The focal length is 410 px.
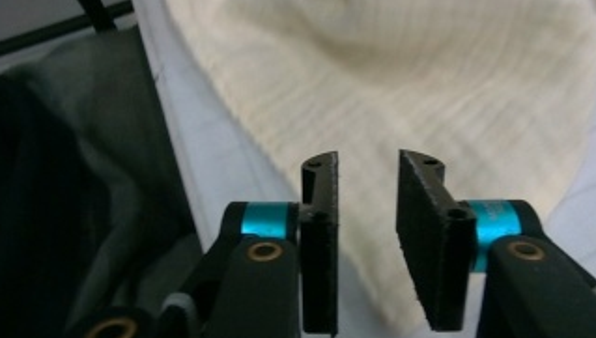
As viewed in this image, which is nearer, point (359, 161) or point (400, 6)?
point (359, 161)

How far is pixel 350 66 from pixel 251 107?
49 millimetres

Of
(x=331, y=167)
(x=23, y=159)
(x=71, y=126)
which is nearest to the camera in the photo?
(x=331, y=167)

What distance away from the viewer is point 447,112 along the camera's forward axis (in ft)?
0.537

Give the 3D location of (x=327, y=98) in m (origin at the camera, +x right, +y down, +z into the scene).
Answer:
(0.014, -0.031, 0.180)

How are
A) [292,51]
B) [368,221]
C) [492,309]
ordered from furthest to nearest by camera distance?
[292,51]
[368,221]
[492,309]

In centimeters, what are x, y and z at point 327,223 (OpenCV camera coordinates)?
(0.6, 1.0, 7.6)

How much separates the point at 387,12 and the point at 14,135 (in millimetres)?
240

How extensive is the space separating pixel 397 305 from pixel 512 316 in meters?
0.072

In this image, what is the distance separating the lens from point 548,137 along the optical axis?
153 mm

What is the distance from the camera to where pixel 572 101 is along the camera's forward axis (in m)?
0.161

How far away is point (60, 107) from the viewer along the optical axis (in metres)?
0.311

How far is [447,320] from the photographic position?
75 millimetres

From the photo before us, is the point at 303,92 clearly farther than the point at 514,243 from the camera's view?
Yes

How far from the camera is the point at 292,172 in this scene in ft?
0.532

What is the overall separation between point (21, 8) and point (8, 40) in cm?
19.6

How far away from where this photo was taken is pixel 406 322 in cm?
12.2

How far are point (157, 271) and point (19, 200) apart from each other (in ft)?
0.282

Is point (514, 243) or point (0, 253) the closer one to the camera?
point (514, 243)

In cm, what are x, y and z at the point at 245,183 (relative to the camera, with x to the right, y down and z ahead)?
(-2.0, 0.6, 16.4)

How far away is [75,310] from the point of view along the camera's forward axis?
0.239m

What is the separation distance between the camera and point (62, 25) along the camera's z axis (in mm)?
1365

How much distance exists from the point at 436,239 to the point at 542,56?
0.140 m
